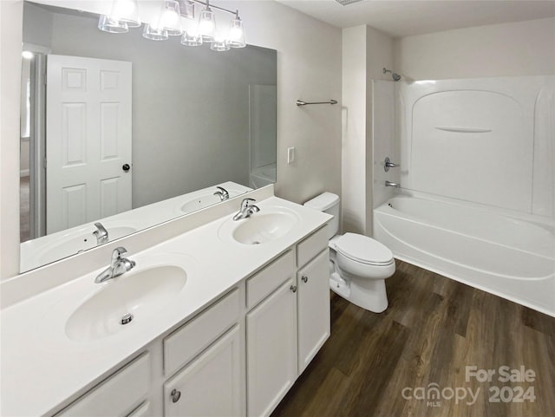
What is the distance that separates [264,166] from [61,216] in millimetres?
1269

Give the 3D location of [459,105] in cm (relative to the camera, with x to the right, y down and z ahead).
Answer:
(185, -105, 299)

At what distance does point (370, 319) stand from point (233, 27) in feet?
7.08

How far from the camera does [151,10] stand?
4.58 ft

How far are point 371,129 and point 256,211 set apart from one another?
1690 mm

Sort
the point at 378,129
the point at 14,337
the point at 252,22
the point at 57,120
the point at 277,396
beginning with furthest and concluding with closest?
the point at 378,129, the point at 252,22, the point at 277,396, the point at 57,120, the point at 14,337

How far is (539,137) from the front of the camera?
2605 millimetres

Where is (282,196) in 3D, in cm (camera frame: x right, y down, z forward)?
(4, -10, 235)

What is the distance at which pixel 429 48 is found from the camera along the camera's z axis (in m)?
3.07

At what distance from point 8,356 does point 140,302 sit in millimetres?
442

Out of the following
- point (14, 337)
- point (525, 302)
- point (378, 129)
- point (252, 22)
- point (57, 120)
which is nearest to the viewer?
point (14, 337)

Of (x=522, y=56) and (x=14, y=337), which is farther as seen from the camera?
(x=522, y=56)

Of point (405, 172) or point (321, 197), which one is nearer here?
point (321, 197)

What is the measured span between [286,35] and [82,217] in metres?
1.84

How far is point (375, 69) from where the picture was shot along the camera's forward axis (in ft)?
9.46

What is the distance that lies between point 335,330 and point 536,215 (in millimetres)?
2211

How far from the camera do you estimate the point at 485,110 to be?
2850mm

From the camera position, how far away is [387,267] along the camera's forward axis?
2.15 m

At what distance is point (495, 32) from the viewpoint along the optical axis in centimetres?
271

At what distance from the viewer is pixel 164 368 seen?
0.91 metres

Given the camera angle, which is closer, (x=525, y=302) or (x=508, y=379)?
(x=508, y=379)

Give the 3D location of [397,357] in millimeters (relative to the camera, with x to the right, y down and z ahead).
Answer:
(753, 935, 1837)

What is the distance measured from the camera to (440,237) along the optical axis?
2736 millimetres
